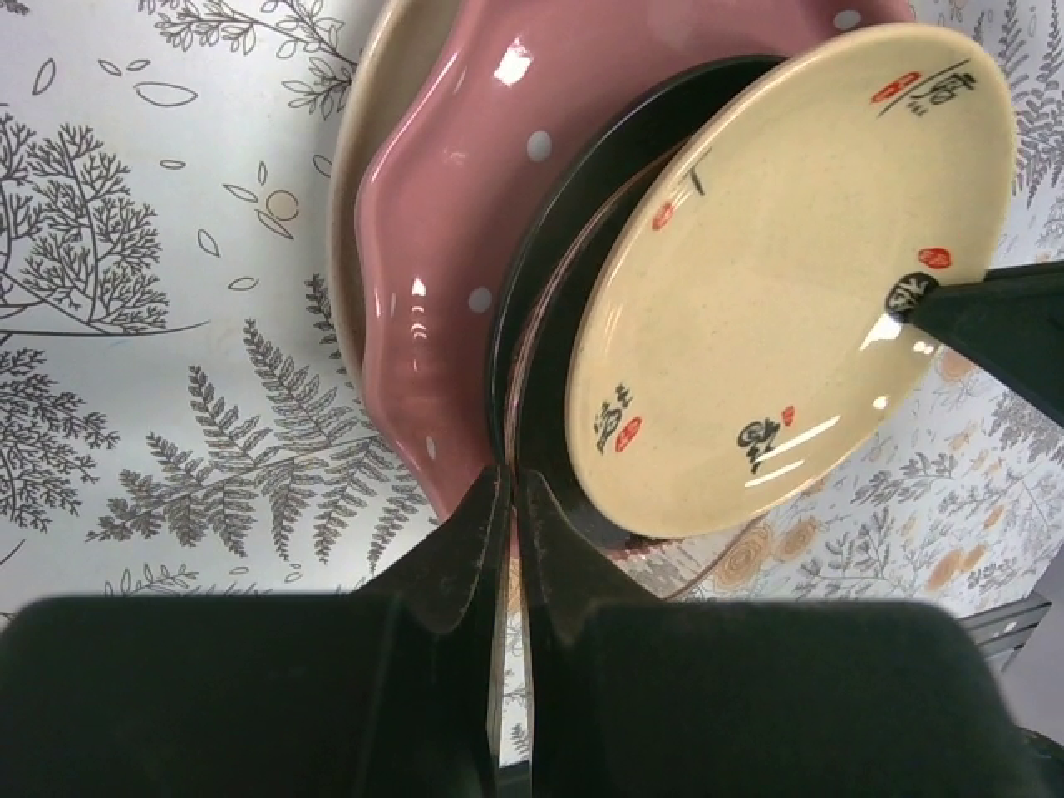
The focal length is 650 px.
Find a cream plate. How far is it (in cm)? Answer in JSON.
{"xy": [748, 348], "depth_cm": 20.5}
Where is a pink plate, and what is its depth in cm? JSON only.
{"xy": [529, 75], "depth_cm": 15.4}
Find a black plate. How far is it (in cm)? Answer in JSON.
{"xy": [677, 107], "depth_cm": 15.4}
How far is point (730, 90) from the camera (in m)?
0.159
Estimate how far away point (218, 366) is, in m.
0.165
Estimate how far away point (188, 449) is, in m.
0.171
